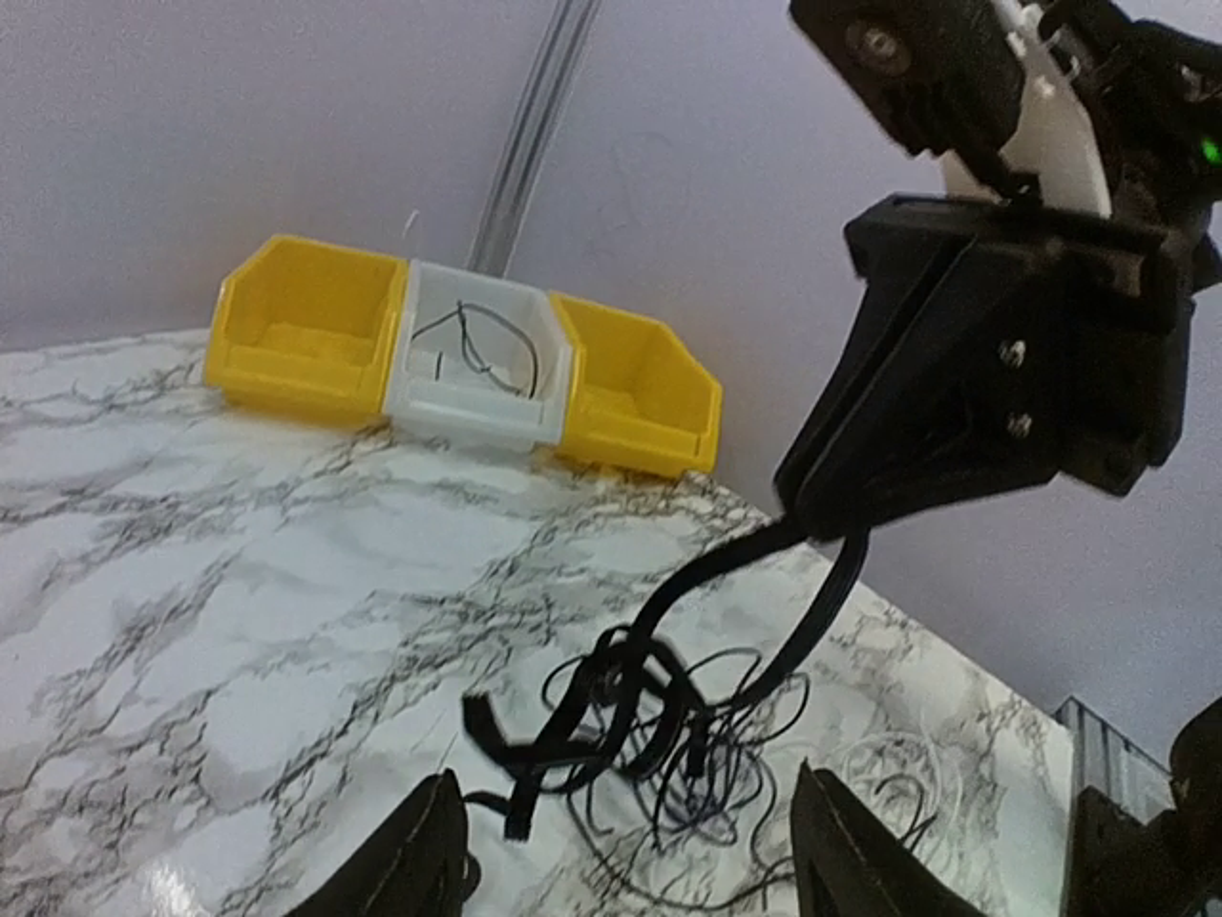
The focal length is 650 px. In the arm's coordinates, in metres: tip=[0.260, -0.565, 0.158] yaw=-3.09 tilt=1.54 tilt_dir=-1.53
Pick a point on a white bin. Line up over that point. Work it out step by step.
White bin: at (482, 400)
Spot straight below the gripper: below the picture
Offset right in the picture ≈ -0.068 m
Offset up in the picture ≈ 0.329 m
Picture right, in the arm's axes = (cos(yaw), sin(yaw)) = (cos(-3.09), sin(-3.09)) = (-0.999, -0.052)
Picture up, in the arm's axes = (-sin(yaw), cos(yaw)) = (0.052, -0.999)
Move = offset right * picture right + offset up * picture up = -0.068 * (-0.999, -0.052) + 0.329 * (0.052, -0.999) = (0.085, -0.325) m
New position = tip + move = (0.260, -0.565) + (0.085, -0.325) = (0.345, -0.890) m
Distance to move = sqrt(0.085^2 + (-0.325)^2) = 0.336 m
Lined up before moving (within 0.02 m)? 0.336 >= 0.02, so no
